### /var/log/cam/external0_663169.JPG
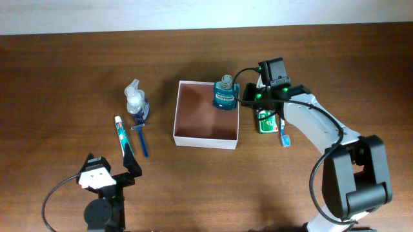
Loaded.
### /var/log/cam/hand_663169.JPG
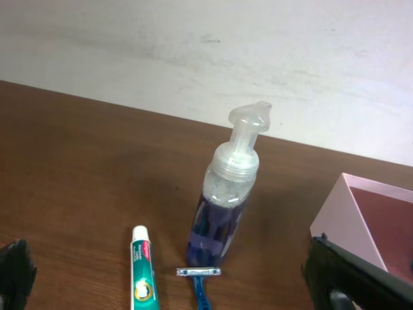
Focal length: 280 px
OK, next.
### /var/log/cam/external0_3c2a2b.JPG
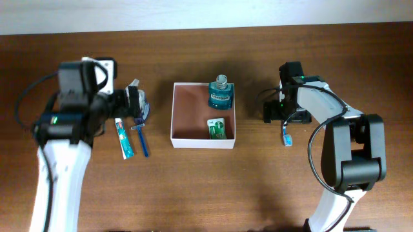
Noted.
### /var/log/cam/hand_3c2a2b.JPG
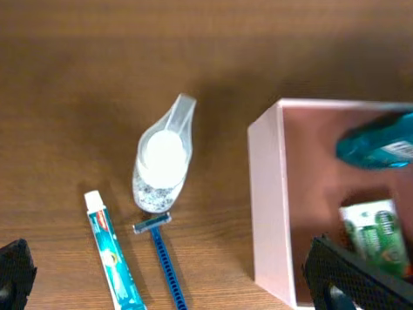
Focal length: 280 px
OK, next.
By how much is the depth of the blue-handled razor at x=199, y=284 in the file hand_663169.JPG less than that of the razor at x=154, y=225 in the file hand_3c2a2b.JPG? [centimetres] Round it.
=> 5 cm
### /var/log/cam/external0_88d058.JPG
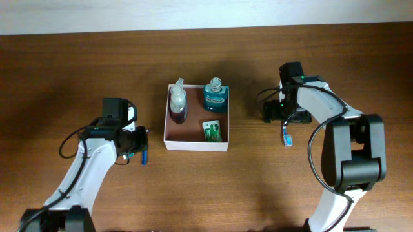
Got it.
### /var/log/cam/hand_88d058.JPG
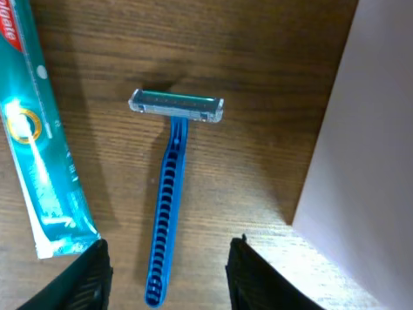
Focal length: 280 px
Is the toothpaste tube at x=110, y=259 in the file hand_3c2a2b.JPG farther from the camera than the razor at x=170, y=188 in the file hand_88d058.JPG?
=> yep
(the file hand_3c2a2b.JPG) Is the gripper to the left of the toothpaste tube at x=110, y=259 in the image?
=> nope
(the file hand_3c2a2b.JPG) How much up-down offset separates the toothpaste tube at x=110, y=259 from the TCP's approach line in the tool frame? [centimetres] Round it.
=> 17 cm down
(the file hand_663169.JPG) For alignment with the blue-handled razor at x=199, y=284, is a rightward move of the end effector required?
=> yep
